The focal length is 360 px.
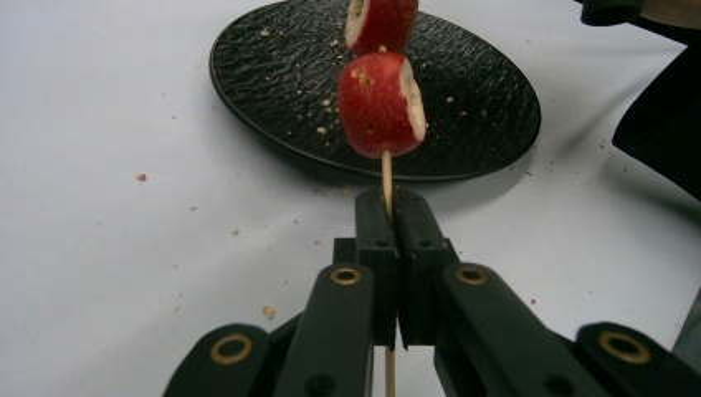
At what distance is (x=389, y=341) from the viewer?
0.247 feet

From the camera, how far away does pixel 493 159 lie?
0.185 meters

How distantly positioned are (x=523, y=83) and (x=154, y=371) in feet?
0.859

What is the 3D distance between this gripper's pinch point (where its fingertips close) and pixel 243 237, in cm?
7.2

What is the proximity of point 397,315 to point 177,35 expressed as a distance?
0.888 ft

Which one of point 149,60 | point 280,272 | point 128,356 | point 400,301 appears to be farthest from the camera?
point 149,60

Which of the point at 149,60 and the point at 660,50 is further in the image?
the point at 660,50

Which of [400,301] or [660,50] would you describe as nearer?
[400,301]

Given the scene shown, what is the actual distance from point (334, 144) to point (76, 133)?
13.4 centimetres

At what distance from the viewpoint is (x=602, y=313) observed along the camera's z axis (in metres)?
0.158

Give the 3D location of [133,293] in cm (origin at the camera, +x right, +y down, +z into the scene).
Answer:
(-8.2, 3.6, 13.4)

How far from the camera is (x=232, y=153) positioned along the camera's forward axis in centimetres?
19.1

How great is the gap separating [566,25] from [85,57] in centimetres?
45.5

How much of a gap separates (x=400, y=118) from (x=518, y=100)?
18.2 centimetres

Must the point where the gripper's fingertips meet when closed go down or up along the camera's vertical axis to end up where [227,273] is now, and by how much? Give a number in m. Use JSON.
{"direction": "down", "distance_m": 0.023}

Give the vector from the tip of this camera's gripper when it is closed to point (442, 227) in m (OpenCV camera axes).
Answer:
(0.036, 0.007, 0.064)

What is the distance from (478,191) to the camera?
19.9cm

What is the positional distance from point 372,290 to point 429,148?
0.479 ft

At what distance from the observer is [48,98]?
0.198 m

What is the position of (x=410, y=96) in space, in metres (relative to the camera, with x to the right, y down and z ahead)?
(0.015, -0.025, 0.088)

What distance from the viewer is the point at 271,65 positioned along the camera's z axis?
0.751 feet

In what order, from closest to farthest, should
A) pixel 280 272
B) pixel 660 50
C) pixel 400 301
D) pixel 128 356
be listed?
pixel 400 301 → pixel 128 356 → pixel 280 272 → pixel 660 50

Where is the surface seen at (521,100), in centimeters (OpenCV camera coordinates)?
(11.1, -6.4, 23.3)

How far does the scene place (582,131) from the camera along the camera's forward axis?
0.841 feet

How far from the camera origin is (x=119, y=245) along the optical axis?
0.146 metres

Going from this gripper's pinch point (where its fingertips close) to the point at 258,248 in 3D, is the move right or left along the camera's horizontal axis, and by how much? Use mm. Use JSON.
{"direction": "left", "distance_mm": 49}

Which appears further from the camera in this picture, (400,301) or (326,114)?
(326,114)
